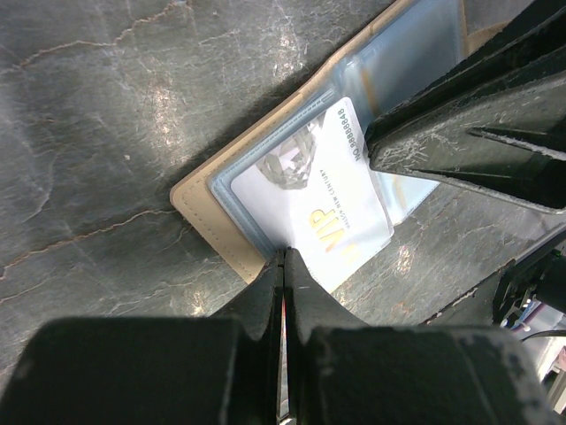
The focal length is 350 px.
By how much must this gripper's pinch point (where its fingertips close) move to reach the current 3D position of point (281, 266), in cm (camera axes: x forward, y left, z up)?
(-2.6, 0.0, 0.1)

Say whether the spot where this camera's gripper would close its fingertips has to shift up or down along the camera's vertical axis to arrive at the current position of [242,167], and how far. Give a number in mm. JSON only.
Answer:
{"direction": "up", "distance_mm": 35}

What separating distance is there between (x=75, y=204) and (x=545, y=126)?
0.519 ft

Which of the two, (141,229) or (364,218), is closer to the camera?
(141,229)

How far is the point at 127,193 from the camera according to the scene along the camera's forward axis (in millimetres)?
108

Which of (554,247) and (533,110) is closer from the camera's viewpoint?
(533,110)

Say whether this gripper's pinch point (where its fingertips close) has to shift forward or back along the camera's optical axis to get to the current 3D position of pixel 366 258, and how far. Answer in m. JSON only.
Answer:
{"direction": "forward", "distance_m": 0.030}

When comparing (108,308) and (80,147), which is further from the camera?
(108,308)

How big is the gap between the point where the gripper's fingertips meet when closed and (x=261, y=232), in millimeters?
19

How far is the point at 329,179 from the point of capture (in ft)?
0.462

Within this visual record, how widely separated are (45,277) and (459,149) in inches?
5.78

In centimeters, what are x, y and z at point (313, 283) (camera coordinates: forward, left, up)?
(10.4, -0.8, -2.1)

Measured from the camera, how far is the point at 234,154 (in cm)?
11.9

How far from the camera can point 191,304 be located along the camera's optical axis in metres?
0.139

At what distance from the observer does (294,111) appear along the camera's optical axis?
125 millimetres

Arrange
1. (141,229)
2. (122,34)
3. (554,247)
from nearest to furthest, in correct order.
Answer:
(122,34)
(141,229)
(554,247)

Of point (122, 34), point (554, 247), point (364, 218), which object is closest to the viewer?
point (122, 34)

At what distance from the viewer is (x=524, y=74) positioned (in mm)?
111

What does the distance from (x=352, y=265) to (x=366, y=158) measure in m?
0.057

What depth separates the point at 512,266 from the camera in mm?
376

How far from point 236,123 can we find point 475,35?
0.145 m

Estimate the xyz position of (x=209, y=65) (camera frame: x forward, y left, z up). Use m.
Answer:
(0.108, 0.025, 0.046)

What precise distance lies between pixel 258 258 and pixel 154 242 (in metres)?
0.043

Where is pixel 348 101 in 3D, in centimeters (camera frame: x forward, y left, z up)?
(12.8, -2.2, 4.1)

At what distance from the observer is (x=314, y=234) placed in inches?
5.95

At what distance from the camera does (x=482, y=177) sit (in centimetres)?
14.0
